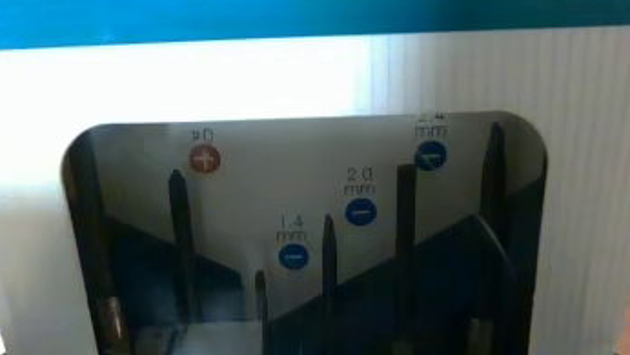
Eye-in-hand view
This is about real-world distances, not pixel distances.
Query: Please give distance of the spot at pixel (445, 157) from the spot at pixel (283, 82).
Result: approx 1.1in
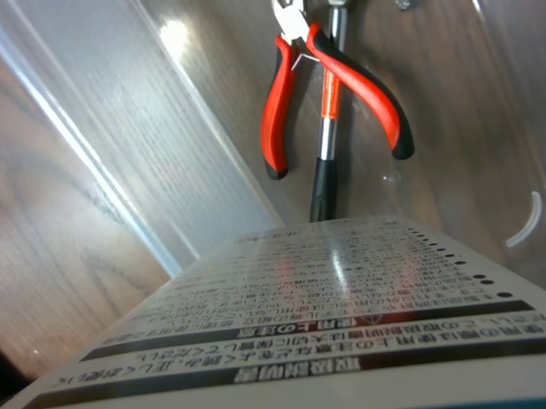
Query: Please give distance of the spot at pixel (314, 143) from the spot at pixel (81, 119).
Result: approx 6.1in
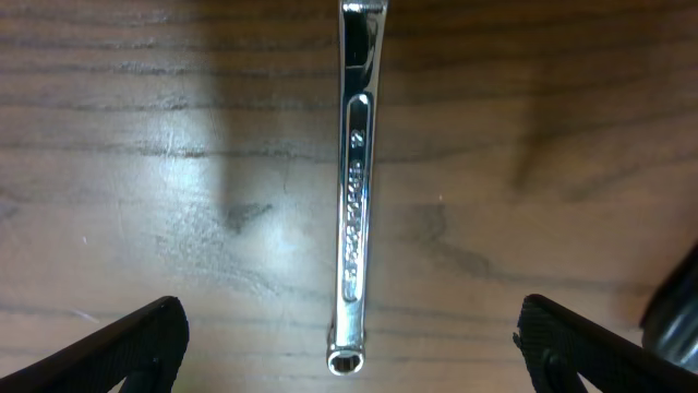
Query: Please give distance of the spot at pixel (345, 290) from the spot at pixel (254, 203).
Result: approx 1.8in
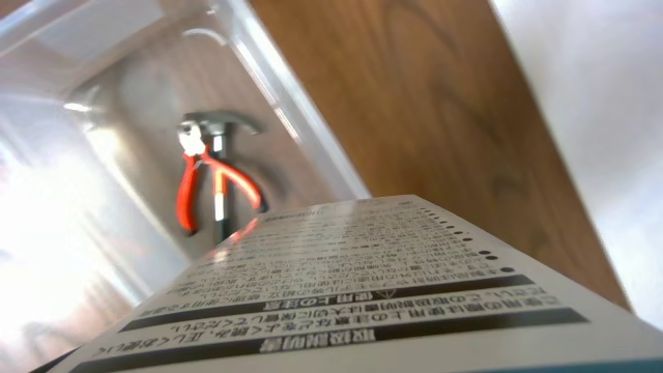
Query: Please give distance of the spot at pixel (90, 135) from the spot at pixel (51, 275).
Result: approx 5.4in
